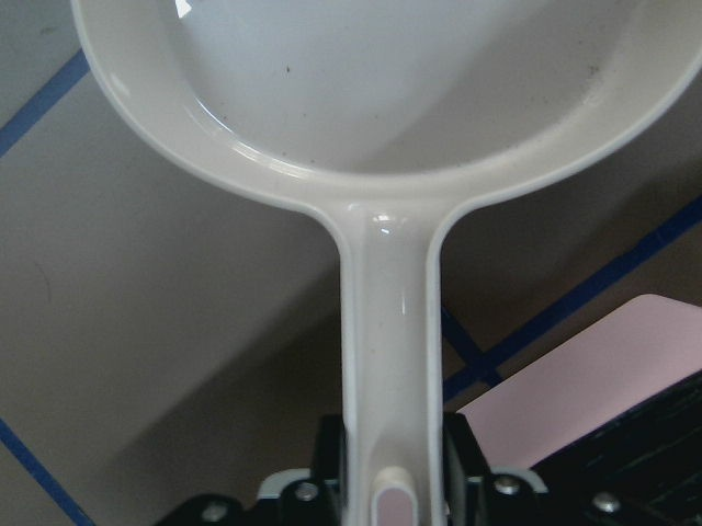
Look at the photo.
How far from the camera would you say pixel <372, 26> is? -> 0.196 m
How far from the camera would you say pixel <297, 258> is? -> 0.253 m
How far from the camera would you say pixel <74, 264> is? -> 0.267 m
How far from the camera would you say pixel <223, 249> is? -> 0.257 m
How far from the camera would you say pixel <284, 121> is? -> 0.202 m
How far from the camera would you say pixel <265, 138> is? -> 0.201 m
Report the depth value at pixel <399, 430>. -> 0.143 m
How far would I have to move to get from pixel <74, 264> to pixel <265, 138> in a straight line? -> 0.139 m
